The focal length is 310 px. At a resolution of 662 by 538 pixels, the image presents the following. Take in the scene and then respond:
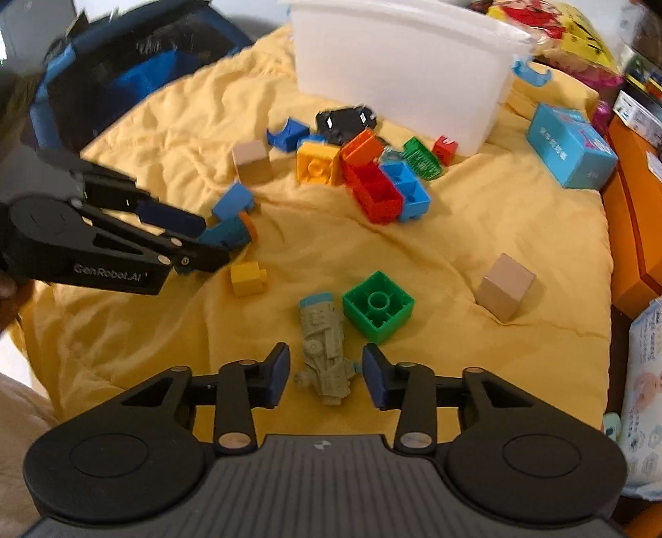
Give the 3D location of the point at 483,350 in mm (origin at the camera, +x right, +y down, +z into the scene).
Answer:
(99, 46, 176)

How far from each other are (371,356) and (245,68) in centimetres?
45.5

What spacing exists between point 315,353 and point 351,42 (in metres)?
0.30

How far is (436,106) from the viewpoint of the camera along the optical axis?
10.04 inches

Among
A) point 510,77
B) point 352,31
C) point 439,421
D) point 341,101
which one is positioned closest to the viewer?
point 439,421

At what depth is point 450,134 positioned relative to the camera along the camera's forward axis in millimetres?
270

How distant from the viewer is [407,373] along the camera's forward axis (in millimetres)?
95

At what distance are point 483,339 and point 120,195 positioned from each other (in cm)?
25.6

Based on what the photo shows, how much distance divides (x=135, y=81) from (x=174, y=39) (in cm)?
45.6

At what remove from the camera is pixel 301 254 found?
21.5 centimetres

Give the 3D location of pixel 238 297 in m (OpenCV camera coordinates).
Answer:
(-0.059, 0.012, 0.196)

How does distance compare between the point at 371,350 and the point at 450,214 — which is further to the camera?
the point at 450,214

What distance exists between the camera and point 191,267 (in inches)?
7.23

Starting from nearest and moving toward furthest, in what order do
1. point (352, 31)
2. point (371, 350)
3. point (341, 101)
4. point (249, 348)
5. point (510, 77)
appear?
1. point (371, 350)
2. point (249, 348)
3. point (510, 77)
4. point (352, 31)
5. point (341, 101)

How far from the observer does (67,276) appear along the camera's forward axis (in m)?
0.10

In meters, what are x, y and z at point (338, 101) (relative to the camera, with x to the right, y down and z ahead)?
(0.012, -0.211, 0.326)

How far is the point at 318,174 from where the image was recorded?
0.25 meters

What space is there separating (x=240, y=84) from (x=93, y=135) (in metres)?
0.45

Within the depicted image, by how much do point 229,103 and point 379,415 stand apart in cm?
37.4

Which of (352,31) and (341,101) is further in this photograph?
(341,101)

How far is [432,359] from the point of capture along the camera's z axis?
175 mm

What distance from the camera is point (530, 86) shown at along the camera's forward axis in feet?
1.02

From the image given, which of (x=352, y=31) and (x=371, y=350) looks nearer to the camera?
(x=371, y=350)
